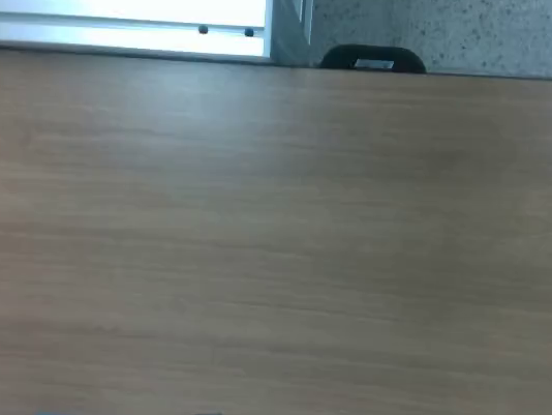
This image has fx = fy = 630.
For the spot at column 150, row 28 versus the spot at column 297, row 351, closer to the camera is the spot at column 150, row 28.
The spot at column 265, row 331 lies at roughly 20 inches from the camera.
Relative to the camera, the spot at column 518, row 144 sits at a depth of 18 inches.
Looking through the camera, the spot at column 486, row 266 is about 19 inches away.
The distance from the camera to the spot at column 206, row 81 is 18 inches.
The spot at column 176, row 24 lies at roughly 17 inches from the camera.
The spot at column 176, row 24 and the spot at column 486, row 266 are 11 inches apart.
